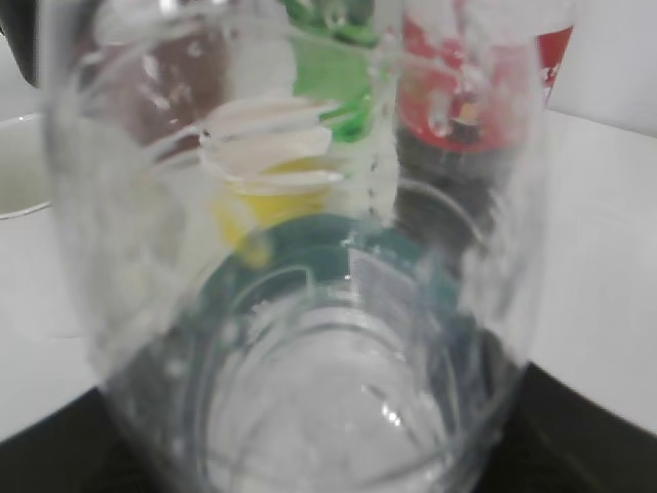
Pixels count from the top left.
Camera-wise, the point at (x=615, y=75) or the point at (x=524, y=476), which is closer?
the point at (x=524, y=476)

Estimate depth: the point at (x=569, y=476).
~0.056 m

In this picture, how far from the camera is the point at (x=569, y=399)?
~0.076 m

Q: distance between the point at (x=615, y=75) and the point at (x=634, y=352)?
~0.231 m

the point at (x=128, y=469) vs the point at (x=634, y=352), which is further away
the point at (x=634, y=352)

